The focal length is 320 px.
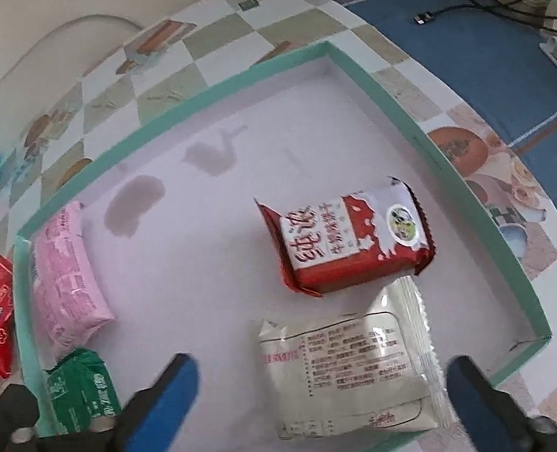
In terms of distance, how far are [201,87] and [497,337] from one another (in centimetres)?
28.3

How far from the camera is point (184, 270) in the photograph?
18.7cm

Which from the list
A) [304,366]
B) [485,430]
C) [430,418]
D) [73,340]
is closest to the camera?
[485,430]

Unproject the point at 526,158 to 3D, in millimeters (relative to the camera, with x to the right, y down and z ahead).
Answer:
(164, -52, 168)

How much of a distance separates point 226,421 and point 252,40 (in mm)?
307

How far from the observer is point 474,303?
0.140 m

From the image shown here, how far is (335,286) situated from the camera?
14.9cm

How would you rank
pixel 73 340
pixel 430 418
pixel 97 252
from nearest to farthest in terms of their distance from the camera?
pixel 430 418 → pixel 73 340 → pixel 97 252

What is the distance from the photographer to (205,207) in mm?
201

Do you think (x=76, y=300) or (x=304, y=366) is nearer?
(x=304, y=366)

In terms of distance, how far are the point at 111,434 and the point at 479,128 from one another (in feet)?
0.822

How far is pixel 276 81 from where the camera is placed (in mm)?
221

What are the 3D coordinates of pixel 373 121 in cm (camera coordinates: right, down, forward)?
(6.0, -7.0, 19.7)

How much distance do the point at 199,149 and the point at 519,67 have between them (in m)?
0.280

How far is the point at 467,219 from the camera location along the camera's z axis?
0.479ft

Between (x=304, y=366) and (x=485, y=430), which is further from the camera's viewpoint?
(x=304, y=366)

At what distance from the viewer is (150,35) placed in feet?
1.063

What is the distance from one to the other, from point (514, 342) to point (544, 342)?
0.026 meters

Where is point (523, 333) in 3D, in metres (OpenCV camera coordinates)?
(0.122, 0.051, 0.120)

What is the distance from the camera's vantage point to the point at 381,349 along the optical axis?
4.57 inches

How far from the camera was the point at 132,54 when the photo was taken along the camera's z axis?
319mm

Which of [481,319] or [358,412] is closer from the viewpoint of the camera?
[358,412]

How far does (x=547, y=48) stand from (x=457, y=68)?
0.454 ft
